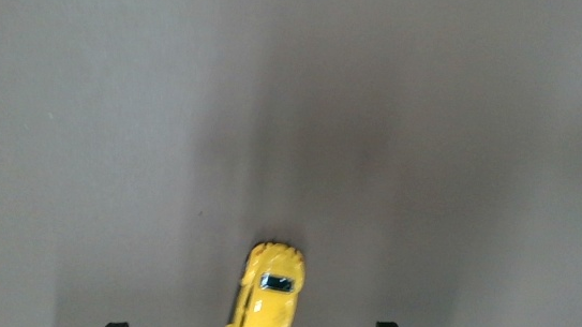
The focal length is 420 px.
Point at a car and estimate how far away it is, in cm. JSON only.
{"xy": [265, 305], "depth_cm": 30.9}
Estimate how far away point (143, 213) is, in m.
0.307
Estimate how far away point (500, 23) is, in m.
0.318
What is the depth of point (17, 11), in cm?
26.9
